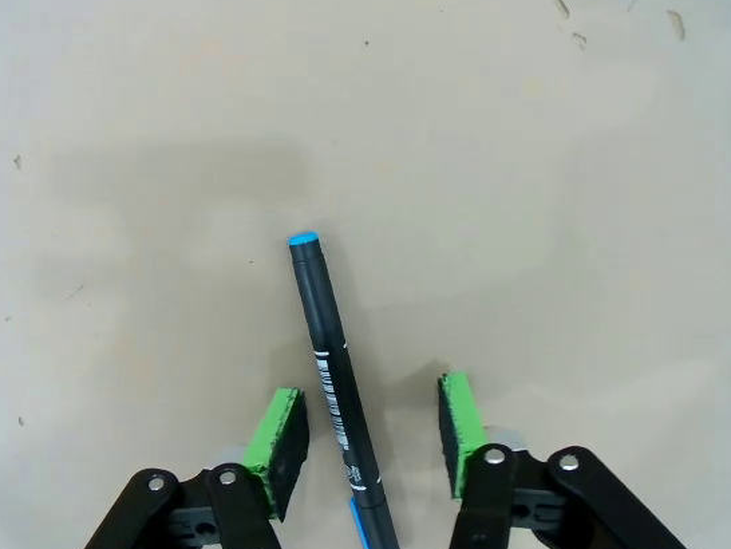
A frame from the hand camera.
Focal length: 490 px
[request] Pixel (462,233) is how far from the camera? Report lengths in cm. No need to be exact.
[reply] 15 cm
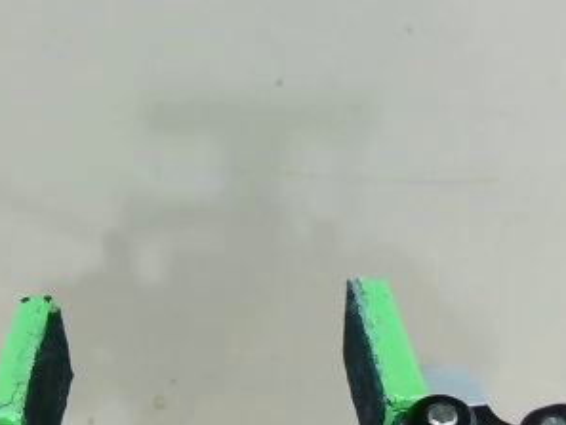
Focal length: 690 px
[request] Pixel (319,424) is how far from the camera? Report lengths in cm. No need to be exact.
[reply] 25 cm
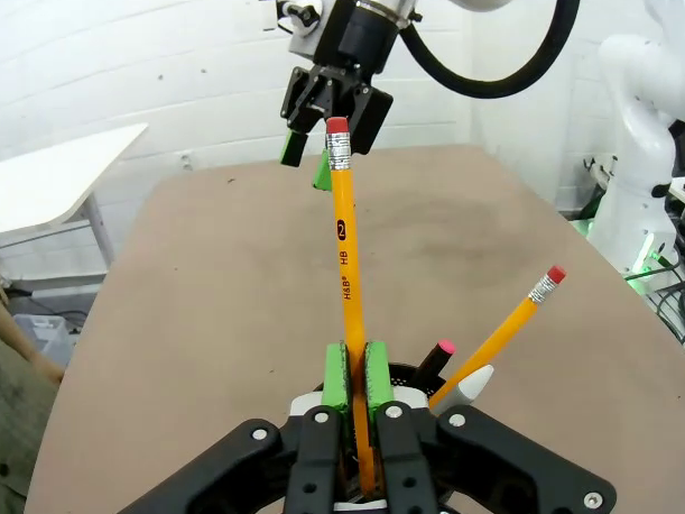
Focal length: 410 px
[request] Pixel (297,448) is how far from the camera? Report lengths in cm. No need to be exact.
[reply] 10 cm
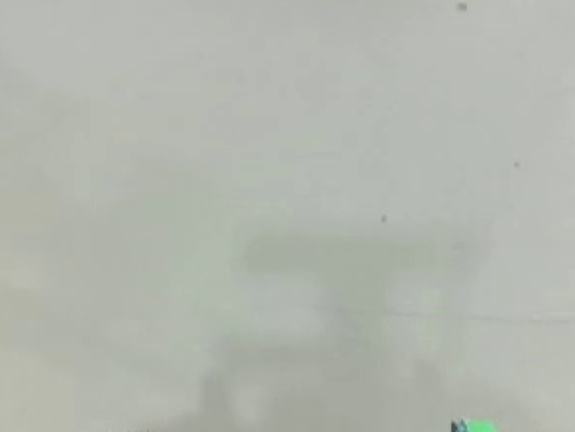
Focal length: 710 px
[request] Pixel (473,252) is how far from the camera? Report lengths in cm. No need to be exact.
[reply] 24 cm
